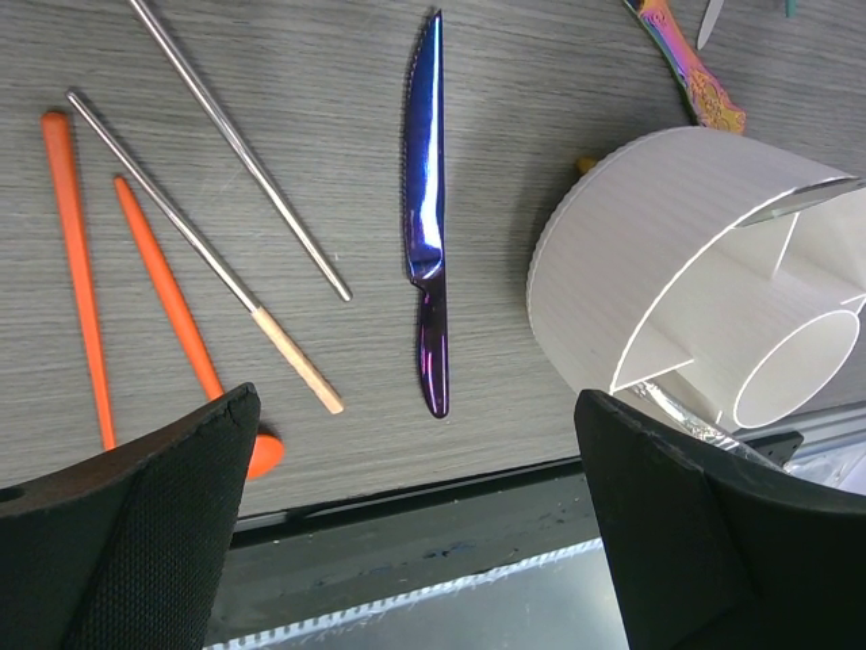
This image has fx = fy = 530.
Relative to where the hand is now, is the orange chopstick at [56, 122] left or right? Tell me briefly.
Answer:
Left, as far as I can tell.
Sideways distance, fingertips to the long silver chopstick at [268, 325]? Tell me briefly.
Answer:
About 7.3 centimeters to the left.
In which lateral direction, left or right, does the orange spoon at [268, 447] sit relative to the gripper? Tell me briefly.
Answer:
Confirmed: left.
How far ahead along the tool axis is the dark blue knife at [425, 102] from the TCP? Tell me briefly.
Answer:
Something like 12.6 centimeters.
How far forward along the gripper's pointing direction does the orange chopstick at [56, 122] sit relative to the gripper's fingertips? Tell me briefly.
Answer:
Approximately 8.0 centimeters.
